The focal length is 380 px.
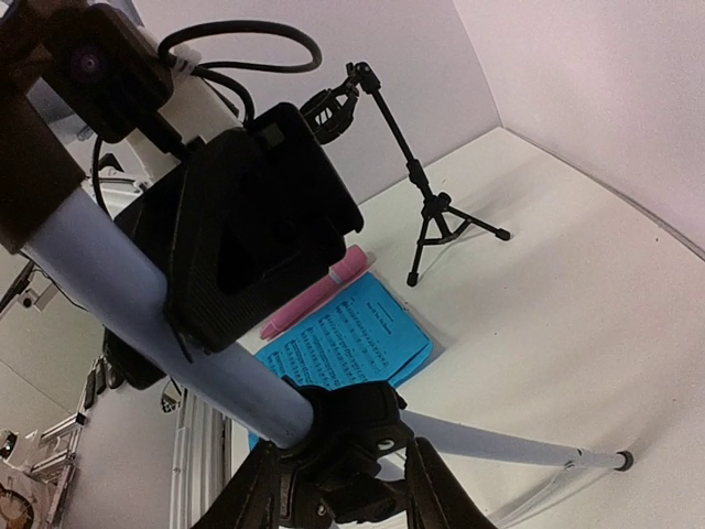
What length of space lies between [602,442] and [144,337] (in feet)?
1.288

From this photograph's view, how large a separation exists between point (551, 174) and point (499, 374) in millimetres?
382

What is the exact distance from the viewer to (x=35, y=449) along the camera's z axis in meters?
0.756

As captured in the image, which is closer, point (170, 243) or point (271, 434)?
point (271, 434)

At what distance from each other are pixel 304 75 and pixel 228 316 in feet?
2.243

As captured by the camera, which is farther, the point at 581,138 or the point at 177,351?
the point at 581,138

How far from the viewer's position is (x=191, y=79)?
137 millimetres

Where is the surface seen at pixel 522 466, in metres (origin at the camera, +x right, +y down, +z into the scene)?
(0.177, 0.200, 0.312)

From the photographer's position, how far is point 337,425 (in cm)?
11.1

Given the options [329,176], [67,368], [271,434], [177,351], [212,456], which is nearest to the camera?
[177,351]

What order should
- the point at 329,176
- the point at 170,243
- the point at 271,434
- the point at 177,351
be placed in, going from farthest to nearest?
1. the point at 329,176
2. the point at 170,243
3. the point at 271,434
4. the point at 177,351

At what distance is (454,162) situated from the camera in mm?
768

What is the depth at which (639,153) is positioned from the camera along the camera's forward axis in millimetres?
398

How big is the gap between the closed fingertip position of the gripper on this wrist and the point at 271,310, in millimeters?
47

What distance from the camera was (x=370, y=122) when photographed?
2.415 ft

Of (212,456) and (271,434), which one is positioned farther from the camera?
(212,456)

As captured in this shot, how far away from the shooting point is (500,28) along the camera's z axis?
1.772 ft

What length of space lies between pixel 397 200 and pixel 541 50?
41.4cm

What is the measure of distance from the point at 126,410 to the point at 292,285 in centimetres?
82.7

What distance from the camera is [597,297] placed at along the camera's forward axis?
39.2cm

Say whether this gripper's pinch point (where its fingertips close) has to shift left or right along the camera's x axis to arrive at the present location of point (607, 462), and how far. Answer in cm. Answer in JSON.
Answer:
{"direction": "right", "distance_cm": 21.0}

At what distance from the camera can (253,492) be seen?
7.2 centimetres

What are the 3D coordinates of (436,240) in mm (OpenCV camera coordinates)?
(143, -38, 579)

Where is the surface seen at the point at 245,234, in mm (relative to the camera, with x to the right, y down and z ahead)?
(-35, -11, 128)

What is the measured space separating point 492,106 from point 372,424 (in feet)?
2.719

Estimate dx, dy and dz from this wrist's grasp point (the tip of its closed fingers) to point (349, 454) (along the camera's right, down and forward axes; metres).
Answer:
(0.002, 0.006, 0.014)

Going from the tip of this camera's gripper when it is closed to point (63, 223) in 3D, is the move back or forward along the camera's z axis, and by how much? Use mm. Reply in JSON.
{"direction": "back", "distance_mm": 35}
